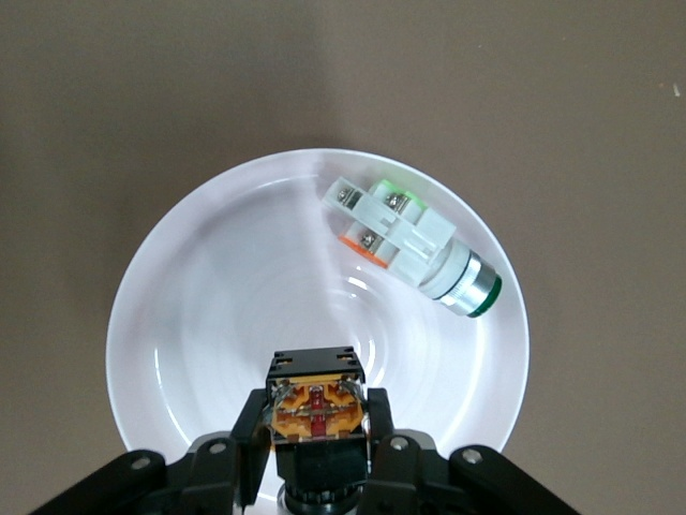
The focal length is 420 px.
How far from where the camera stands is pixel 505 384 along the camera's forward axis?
0.195 meters

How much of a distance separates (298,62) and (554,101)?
123mm

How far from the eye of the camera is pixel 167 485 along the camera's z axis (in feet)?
0.352

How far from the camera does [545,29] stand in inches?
7.66

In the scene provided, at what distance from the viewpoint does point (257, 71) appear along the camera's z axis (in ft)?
0.604

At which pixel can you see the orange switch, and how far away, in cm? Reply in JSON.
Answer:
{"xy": [316, 411], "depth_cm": 14.2}

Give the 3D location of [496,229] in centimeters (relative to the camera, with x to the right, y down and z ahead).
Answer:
(7.4, -1.5, 20.2)

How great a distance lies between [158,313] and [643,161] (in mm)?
245

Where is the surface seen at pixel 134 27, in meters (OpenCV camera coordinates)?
(-0.091, -0.100, 0.177)

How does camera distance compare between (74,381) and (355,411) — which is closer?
(355,411)

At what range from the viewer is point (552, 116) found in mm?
199

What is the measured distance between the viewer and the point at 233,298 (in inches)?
7.45

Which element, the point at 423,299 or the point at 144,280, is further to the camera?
the point at 423,299

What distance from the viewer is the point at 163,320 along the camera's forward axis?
18.5 centimetres

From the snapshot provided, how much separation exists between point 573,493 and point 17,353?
0.937 ft

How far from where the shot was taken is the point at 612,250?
0.209 m

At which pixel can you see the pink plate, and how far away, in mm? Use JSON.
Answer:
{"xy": [203, 322], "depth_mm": 189}

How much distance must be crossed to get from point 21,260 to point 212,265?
3.30 inches
